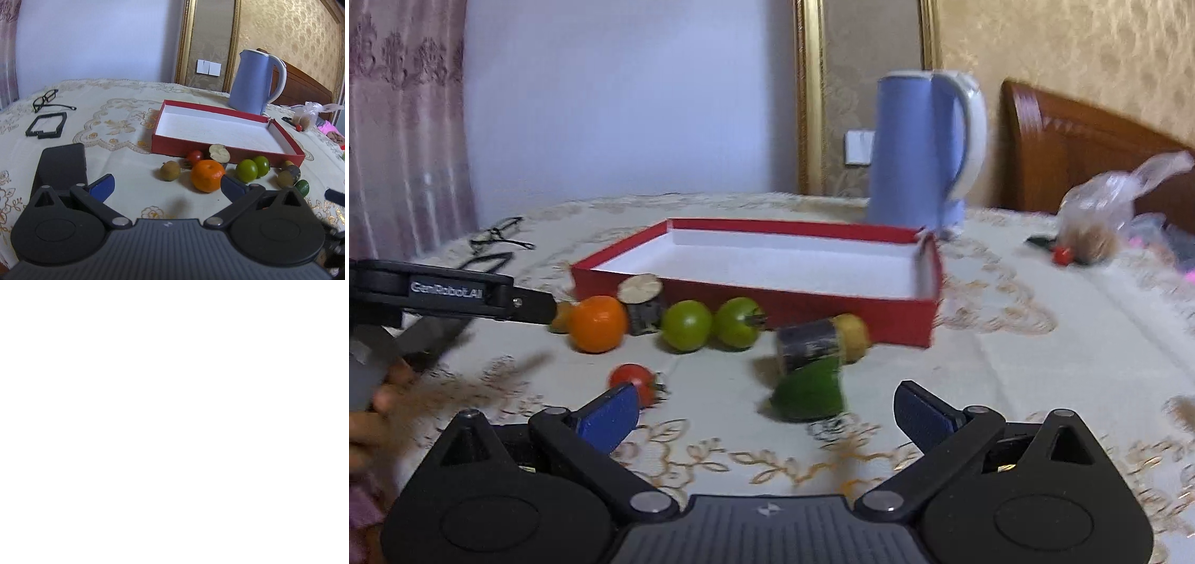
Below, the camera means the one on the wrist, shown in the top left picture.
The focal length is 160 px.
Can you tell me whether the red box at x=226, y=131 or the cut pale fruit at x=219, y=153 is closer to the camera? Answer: Pretty sure it's the cut pale fruit.
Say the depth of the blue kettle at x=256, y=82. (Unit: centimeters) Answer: It's about 46.3 centimeters away.
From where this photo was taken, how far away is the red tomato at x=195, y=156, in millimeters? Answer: 231 millimeters.
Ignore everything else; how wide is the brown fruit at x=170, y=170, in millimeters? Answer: That'd be about 27 millimeters.
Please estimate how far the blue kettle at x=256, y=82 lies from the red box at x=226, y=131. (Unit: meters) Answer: roughly 0.261 meters
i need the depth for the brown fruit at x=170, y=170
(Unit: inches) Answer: Somewhere near 7.9 inches.
